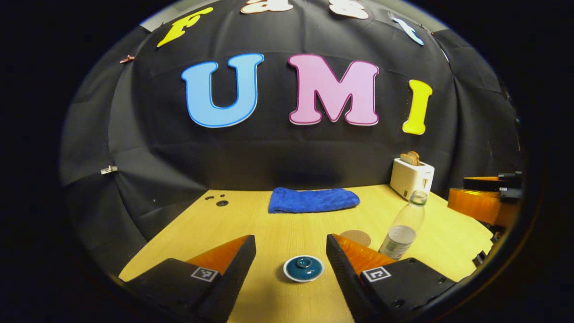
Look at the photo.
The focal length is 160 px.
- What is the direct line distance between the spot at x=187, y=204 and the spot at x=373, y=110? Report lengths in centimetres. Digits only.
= 103.9
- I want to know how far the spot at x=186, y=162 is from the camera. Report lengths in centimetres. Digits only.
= 61.4
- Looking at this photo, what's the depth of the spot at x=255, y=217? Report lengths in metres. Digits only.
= 0.512
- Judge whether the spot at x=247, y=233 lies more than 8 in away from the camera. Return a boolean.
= True
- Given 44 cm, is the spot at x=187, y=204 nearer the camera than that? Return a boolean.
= False
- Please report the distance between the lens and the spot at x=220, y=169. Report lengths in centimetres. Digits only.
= 64.7
